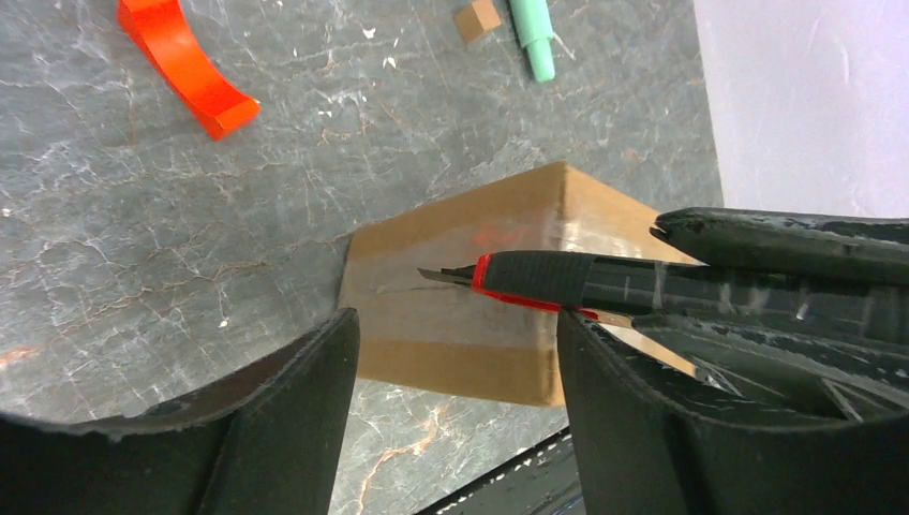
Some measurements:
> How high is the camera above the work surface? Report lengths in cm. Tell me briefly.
It's 29cm up.
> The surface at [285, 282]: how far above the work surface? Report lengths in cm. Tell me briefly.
It's 0cm up.
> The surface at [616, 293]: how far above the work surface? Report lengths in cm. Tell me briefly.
Its height is 22cm.
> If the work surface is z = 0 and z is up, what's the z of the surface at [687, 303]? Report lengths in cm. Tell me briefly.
It's 24cm up.
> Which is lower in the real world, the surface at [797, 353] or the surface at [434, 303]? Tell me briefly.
It's the surface at [434, 303].
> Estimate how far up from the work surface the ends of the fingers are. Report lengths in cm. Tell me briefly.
I'd estimate 17cm.
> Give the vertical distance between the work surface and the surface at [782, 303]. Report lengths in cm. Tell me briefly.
It's 26cm up.
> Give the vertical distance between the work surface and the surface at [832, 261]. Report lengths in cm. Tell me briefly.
Its height is 27cm.
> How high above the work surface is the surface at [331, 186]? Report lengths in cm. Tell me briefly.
Its height is 0cm.
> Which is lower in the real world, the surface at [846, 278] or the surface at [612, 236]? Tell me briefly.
It's the surface at [612, 236].
